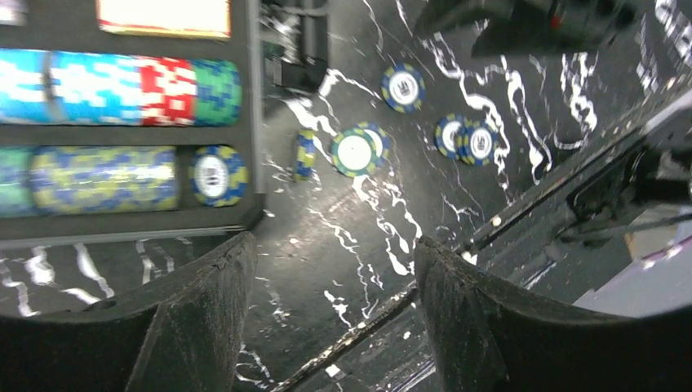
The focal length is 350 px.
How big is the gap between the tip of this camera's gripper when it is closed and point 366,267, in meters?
0.17

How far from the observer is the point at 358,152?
294 millimetres

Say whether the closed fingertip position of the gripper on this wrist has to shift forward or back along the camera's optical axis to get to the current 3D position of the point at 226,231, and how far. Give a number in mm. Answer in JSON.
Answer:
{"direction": "forward", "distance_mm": 76}

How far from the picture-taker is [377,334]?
12.64 inches

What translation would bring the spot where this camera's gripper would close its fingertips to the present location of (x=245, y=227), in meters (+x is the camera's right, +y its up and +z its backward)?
(-0.059, -0.001, -0.080)

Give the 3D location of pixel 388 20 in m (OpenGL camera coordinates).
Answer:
(0.041, 0.152, -0.298)

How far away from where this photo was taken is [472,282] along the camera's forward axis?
0.298ft

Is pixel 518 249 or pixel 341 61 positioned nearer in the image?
pixel 341 61

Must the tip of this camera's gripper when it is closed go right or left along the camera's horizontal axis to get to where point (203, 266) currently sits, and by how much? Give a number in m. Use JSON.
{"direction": "left", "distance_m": 0.037}

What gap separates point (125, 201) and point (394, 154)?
8.13 inches

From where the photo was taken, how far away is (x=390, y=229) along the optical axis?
31.4 cm

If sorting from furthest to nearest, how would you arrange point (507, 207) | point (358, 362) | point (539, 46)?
point (507, 207), point (358, 362), point (539, 46)

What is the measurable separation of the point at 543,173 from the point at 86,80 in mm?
383

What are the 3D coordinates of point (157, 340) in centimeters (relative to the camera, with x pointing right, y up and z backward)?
(-3.5, -2.7, -6.7)

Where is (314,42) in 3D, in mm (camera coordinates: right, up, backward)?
(-19, 116, -260)

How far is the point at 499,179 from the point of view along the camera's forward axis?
1.122ft

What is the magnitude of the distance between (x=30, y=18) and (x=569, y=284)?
1.614 ft

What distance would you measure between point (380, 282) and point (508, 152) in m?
0.18

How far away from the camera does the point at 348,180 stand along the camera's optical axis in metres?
0.30

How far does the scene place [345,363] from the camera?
0.32 meters

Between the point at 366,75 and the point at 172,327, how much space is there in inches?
10.46

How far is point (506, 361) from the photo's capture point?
0.07m

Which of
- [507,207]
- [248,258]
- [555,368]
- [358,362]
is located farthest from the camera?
[507,207]

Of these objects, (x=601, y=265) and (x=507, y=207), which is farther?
(x=601, y=265)

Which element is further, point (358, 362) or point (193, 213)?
point (358, 362)

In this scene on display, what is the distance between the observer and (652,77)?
0.39 m

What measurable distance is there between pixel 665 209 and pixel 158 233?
0.47 metres
